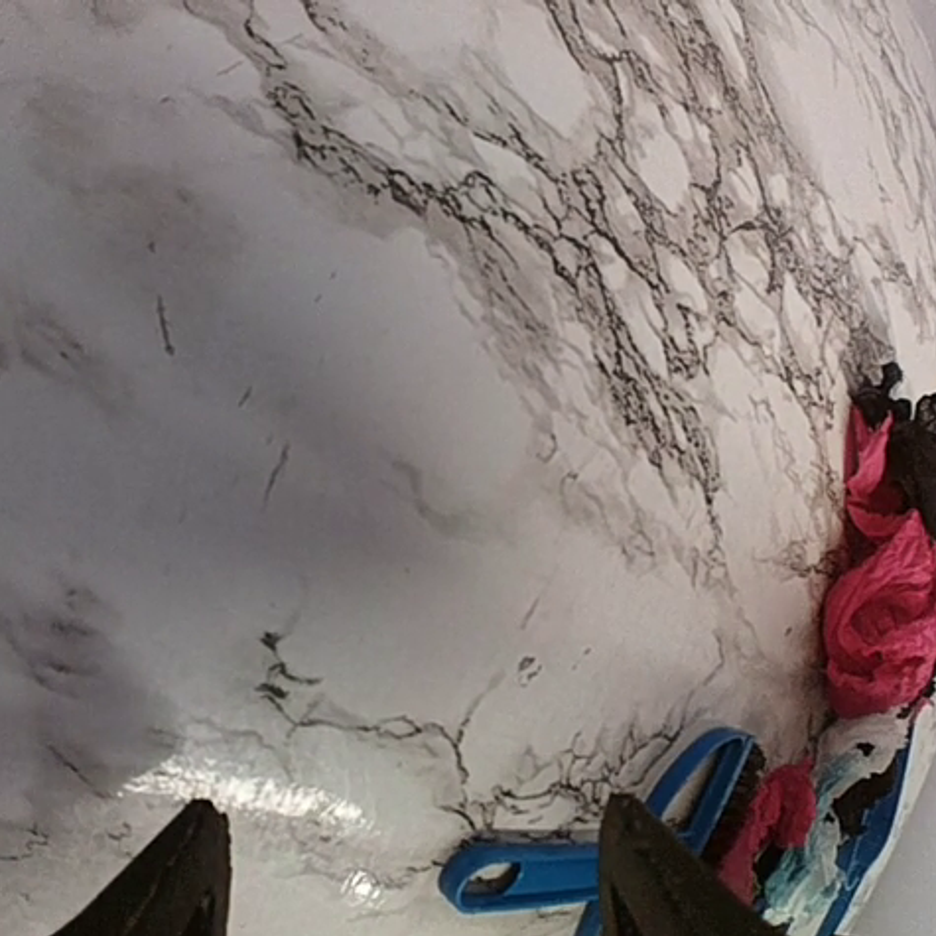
**Question:** Which way should the end effector shift to line up with the brush handle located at 523,871, left or right? Return JSON.
**Answer:** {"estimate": "right"}

**Question:** Which one, up or down in the camera frame, makes the tool point straight at the brush handle located at 523,871? Return JSON.
**Answer:** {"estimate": "down"}

**Question:** What's the distance from my viewpoint to the brush handle located at 523,871, in centimetres? Return JSON.
**Answer:** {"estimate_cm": 15.4}

